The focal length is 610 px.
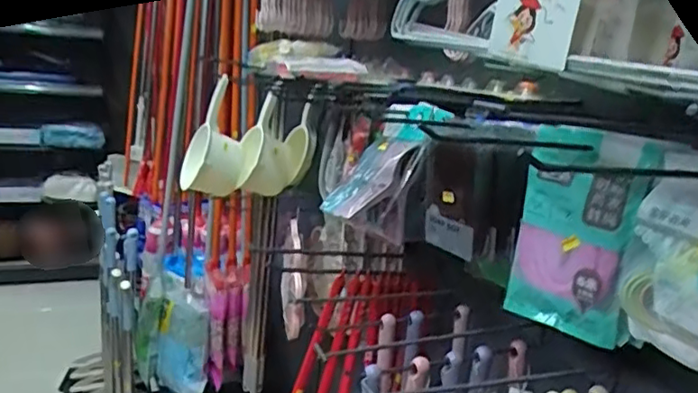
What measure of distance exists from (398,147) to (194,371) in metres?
1.351

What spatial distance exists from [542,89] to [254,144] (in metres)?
0.746

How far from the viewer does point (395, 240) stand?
2.791 feet

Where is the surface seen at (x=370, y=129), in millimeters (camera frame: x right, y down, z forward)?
(32, -103, 931)

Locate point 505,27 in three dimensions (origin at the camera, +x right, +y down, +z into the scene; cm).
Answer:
(13.2, -14.2, 51.1)

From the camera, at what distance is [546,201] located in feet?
2.239

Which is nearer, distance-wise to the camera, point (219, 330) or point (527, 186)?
point (527, 186)

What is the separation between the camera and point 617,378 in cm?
71.9

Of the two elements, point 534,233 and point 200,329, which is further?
point 200,329

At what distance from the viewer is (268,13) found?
1.141 metres

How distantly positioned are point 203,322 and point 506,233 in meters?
1.270

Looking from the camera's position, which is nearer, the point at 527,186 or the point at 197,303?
the point at 527,186

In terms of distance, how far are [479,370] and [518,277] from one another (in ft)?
0.500

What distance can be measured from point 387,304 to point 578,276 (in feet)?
1.203

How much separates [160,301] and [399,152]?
1.283 m

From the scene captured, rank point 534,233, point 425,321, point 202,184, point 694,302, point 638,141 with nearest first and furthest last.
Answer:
1. point 694,302
2. point 638,141
3. point 534,233
4. point 425,321
5. point 202,184

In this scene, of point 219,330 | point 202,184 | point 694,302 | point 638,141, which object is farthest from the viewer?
point 219,330

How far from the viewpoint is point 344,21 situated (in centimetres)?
120.6

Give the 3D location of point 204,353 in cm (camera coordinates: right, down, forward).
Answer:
(-43.8, 47.7, 184.1)

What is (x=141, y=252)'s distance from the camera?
2.348 metres

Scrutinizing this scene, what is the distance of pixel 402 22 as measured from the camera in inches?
24.43

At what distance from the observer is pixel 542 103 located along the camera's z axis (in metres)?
0.812

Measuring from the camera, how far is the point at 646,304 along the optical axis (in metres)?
0.566
